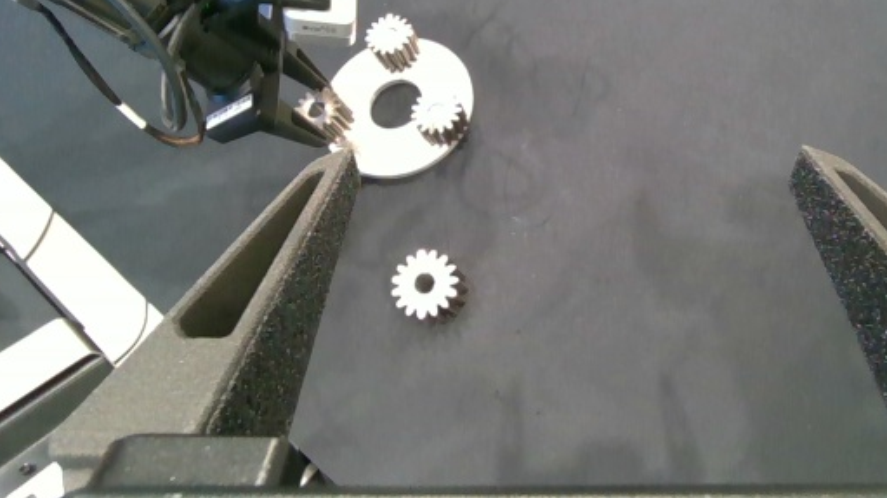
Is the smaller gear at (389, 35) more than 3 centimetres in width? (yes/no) yes
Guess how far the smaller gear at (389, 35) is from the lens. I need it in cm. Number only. 49.4
